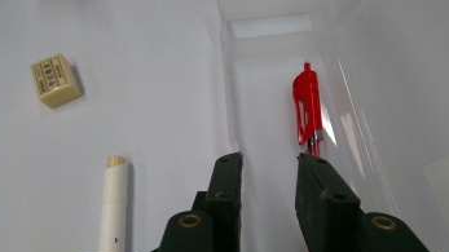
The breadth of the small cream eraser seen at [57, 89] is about 2.3 cm.
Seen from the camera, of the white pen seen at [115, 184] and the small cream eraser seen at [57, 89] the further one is the small cream eraser.
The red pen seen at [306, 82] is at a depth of 17.5 cm.
